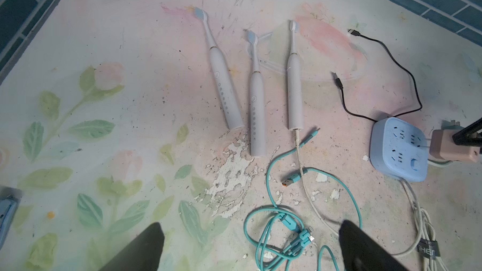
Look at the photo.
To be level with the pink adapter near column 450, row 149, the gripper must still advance 15.1 cm.
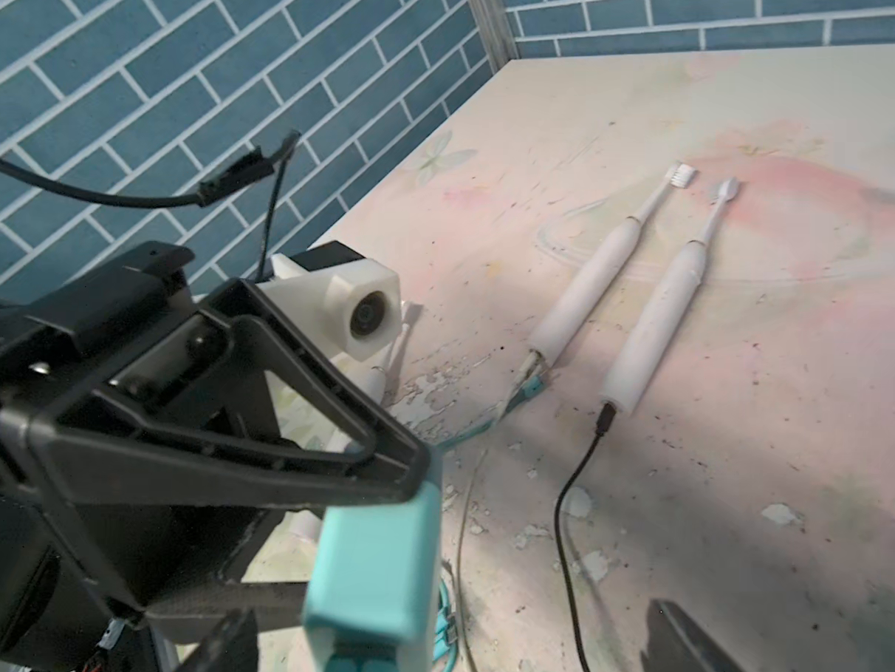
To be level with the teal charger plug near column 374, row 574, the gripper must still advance 1.4 cm.
